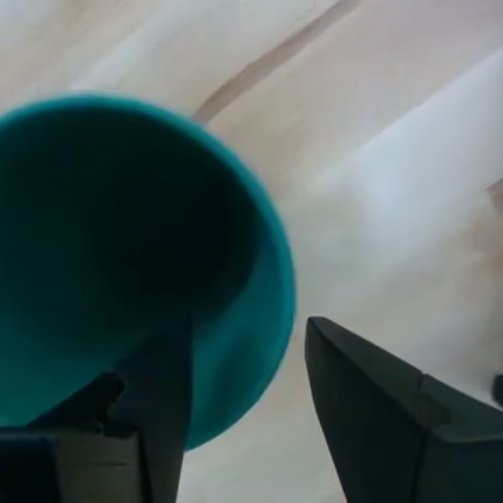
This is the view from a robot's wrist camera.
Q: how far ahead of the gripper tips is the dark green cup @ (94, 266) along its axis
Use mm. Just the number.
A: 69
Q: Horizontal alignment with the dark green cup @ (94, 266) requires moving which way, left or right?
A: left
